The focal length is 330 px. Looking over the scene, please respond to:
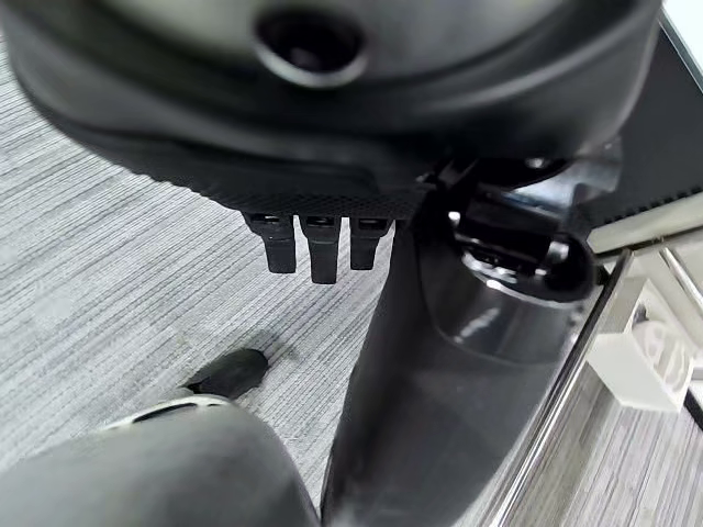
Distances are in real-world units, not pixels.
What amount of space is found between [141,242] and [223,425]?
0.536 m

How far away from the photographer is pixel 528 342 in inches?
2.49

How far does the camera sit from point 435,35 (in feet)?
0.133

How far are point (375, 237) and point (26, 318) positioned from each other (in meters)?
0.619

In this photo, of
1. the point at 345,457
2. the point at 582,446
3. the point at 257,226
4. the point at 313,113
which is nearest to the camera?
the point at 313,113

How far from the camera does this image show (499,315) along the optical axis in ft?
0.204

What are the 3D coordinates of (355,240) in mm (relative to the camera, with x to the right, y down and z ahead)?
(-5, -17, 155)

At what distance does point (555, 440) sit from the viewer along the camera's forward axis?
0.773 meters

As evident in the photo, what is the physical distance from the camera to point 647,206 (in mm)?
643

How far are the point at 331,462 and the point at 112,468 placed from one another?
2.83 inches

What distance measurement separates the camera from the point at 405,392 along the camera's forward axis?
3.00 inches

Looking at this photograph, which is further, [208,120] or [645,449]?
[645,449]

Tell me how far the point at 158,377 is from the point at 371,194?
595 mm

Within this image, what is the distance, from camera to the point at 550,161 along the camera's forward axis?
0.059 meters

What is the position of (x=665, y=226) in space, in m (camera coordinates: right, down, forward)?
(0.604, -0.102, 0.677)

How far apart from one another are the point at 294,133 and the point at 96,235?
65.0cm

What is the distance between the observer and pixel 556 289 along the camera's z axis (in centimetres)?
6.2

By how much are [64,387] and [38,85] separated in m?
0.626

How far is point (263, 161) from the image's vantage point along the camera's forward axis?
5.6 centimetres

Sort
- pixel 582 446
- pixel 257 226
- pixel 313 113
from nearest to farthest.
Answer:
pixel 313 113
pixel 257 226
pixel 582 446

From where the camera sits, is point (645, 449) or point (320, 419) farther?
point (645, 449)

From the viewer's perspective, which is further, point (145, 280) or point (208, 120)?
point (145, 280)

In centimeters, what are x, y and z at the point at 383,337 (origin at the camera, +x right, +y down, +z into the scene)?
(0.4, 1.5, 8.0)
